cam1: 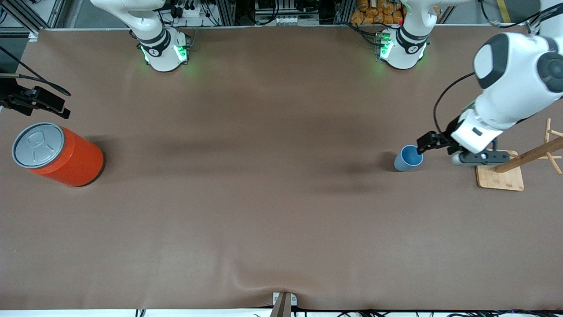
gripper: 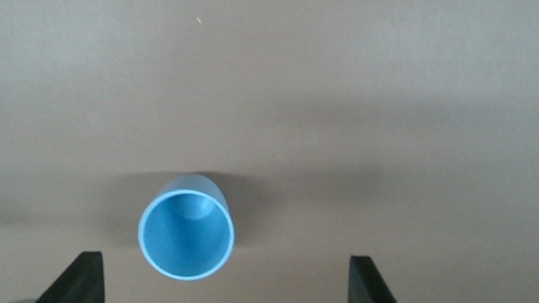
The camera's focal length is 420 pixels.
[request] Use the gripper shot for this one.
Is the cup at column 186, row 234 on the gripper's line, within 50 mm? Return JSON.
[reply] {"answer": false}
